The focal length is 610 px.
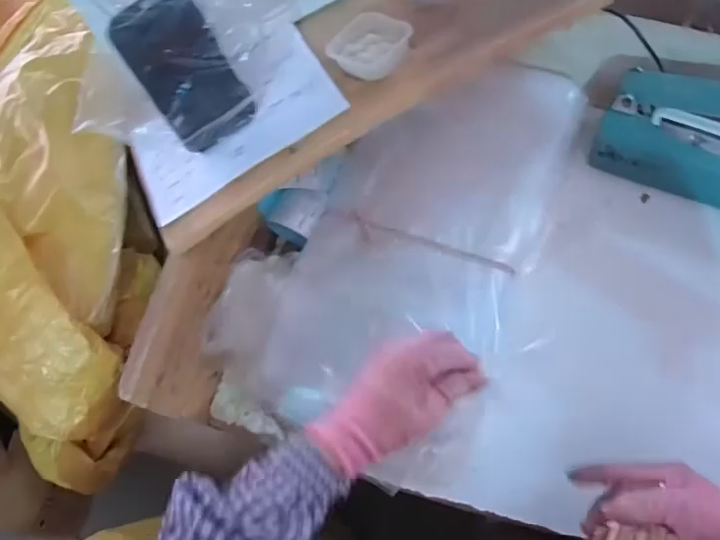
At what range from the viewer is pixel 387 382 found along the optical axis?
0.414m

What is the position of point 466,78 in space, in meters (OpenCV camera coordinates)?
(0.099, -0.190, 0.573)

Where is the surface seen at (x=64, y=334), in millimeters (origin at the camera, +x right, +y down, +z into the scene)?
(-334, 63, 620)

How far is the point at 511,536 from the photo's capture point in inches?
21.41

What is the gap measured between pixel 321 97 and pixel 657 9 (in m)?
0.694

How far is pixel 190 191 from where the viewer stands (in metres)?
0.565

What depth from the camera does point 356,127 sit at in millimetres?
557

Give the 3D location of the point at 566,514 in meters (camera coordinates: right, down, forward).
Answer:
(0.181, 0.218, 0.489)

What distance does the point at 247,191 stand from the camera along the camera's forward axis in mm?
556

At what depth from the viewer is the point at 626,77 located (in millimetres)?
554

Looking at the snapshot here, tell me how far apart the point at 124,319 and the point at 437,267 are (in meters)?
0.419

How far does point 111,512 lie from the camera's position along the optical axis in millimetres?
1104

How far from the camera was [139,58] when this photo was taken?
0.504 metres

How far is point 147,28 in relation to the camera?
0.484 m
